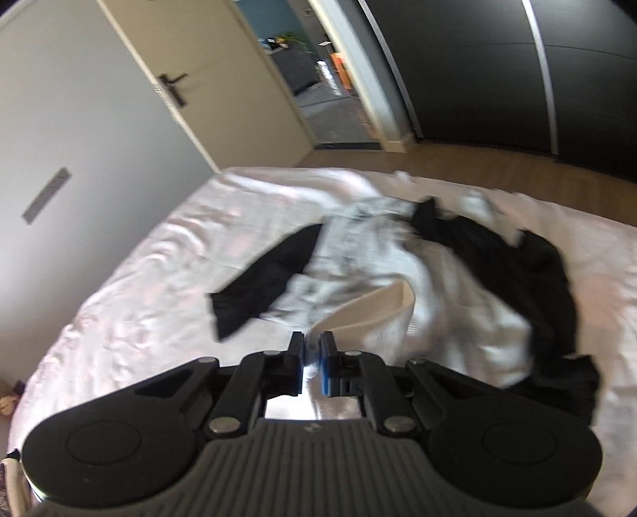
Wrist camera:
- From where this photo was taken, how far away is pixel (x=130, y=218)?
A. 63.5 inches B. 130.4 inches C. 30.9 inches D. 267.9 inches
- A
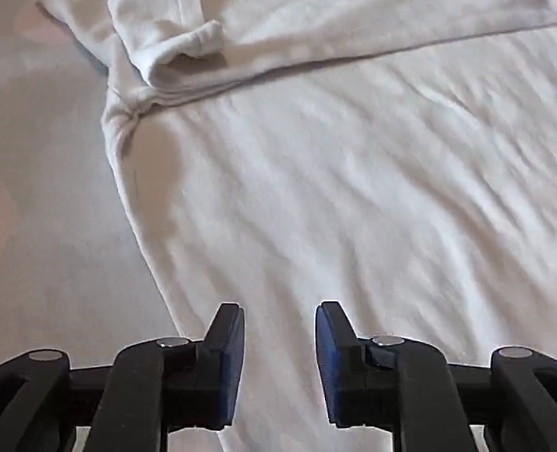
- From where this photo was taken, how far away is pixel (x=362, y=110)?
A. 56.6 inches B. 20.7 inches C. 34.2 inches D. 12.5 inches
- D
